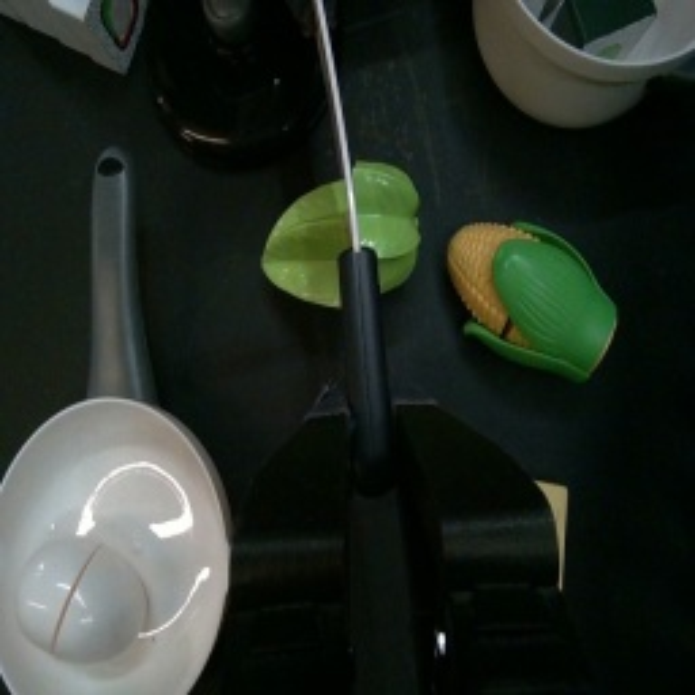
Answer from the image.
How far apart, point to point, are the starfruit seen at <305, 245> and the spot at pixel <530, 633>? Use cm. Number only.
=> 14.4
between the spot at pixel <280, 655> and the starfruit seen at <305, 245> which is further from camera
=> starfruit seen at <305, 245>
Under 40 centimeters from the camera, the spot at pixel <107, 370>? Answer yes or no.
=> yes
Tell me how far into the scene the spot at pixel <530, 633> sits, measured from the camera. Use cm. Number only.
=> 6.9
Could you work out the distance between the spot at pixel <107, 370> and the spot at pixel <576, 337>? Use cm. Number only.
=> 20.4
